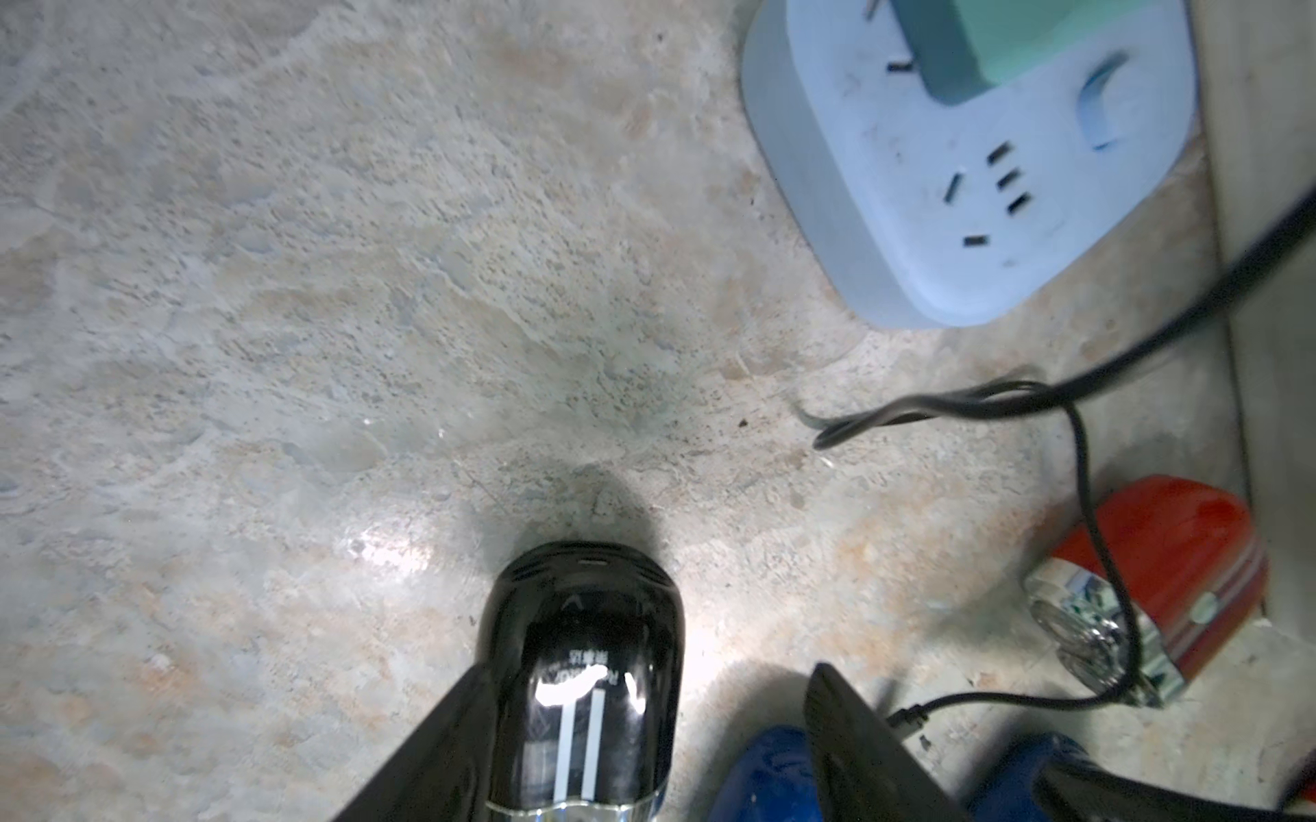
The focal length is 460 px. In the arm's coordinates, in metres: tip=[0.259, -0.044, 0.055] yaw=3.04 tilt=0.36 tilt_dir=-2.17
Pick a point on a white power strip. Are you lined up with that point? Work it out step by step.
White power strip: pixel (948, 203)
Spot straight below the gripper: (636, 627)
Gap right in the picture ≈ 0.076 m
Gap up in the picture ≈ 0.095 m
Picture right, in the arm's axes = (cos(yaw), sin(yaw)) = (cos(3.04), sin(3.04)) = (-0.995, 0.101)
Picture up, in the arm's axes = (-sin(yaw), cos(yaw)) = (-0.101, -0.995)
Move = gap right × picture right + gap up × picture up = 0.076 × (-0.995, 0.101) + 0.095 × (-0.101, -0.995) = (-0.085, -0.087) m
Target = tip + move = (0.259, -0.044) + (-0.085, -0.087) = (0.174, -0.131) m
Distance to move = √((-0.085)² + (-0.087)²) = 0.122 m
Lined up (within 0.02 m)? 0.122 ≥ 0.02, so no
